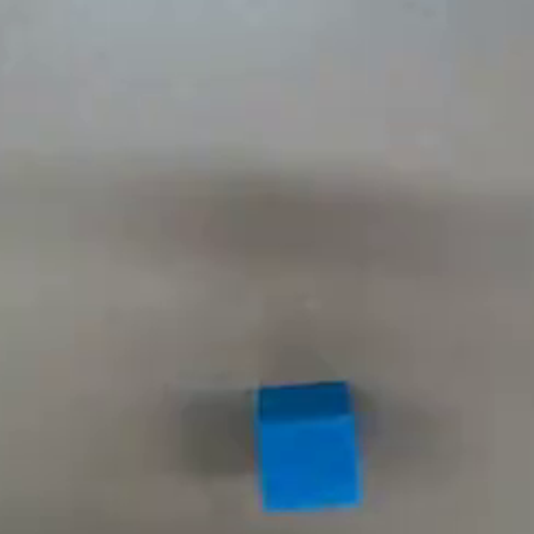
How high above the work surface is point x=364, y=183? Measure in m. 0.000 m
